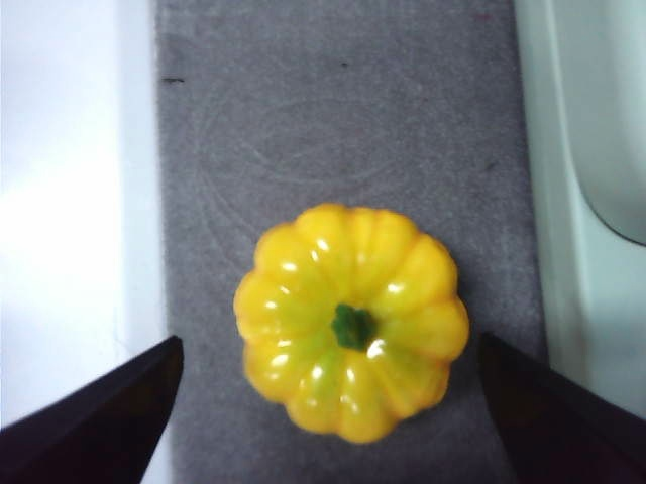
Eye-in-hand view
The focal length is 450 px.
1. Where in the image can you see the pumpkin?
(352, 323)
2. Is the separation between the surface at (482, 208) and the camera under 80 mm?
No
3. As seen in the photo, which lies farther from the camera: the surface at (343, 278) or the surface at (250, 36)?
The surface at (250, 36)
